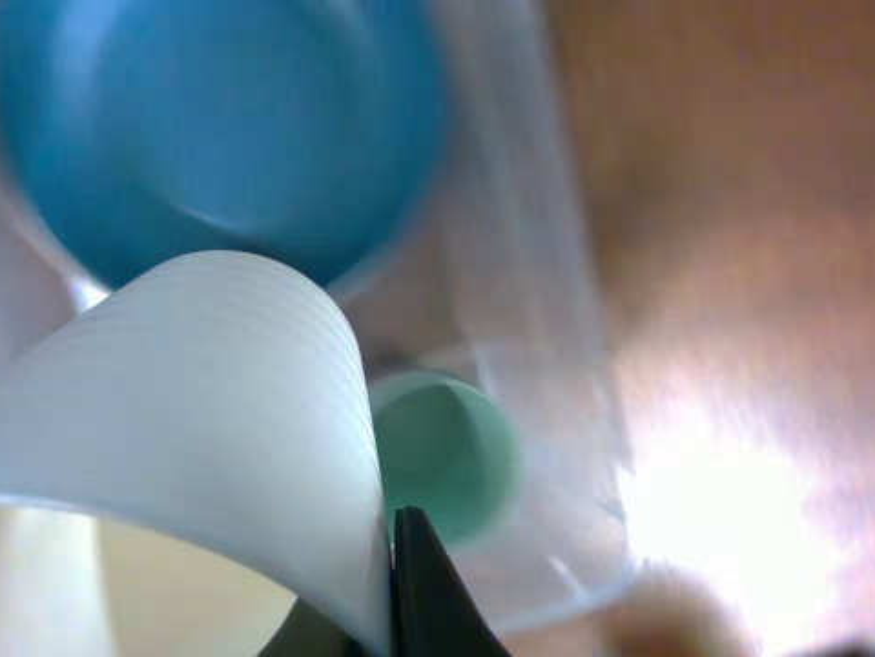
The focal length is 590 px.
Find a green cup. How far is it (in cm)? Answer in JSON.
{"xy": [447, 444], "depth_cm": 34.9}
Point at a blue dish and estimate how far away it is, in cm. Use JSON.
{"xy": [219, 125], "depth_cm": 31.2}
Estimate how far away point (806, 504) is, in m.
0.405
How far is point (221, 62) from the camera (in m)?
0.304
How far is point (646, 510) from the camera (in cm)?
39.0
